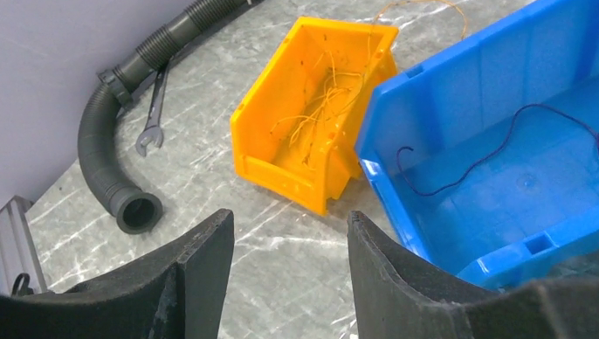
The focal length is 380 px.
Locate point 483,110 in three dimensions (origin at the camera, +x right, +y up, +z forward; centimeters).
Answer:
(15.6, 5.0, 31.8)

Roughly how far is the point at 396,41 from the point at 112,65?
45.8 centimetres

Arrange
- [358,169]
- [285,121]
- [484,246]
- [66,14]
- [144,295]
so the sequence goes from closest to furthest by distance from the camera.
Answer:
1. [144,295]
2. [484,246]
3. [358,169]
4. [285,121]
5. [66,14]

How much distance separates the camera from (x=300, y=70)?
424 millimetres

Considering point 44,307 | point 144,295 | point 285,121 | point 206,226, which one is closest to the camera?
point 44,307

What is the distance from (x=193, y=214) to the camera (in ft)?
1.482

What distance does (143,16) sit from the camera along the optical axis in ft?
2.011

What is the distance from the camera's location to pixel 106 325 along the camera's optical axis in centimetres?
5.4

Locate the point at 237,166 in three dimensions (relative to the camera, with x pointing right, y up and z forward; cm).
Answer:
(-6.5, 0.3, 40.2)

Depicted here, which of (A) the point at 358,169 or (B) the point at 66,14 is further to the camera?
(B) the point at 66,14

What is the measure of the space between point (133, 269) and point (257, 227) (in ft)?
1.053

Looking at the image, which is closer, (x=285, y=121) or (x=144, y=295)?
(x=144, y=295)

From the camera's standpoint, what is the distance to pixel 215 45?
0.596 metres

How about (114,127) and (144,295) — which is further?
(114,127)

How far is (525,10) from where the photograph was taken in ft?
0.844

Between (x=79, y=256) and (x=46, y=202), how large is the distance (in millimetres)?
153

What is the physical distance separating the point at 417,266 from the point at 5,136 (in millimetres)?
689

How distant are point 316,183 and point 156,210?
0.233 m

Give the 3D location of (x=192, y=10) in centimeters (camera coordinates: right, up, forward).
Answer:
(-16.6, 24.5, 58.7)

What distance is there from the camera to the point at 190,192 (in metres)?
0.470

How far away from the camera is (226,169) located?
462 millimetres

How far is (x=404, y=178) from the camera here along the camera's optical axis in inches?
13.89

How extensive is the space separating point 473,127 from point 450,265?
0.404ft
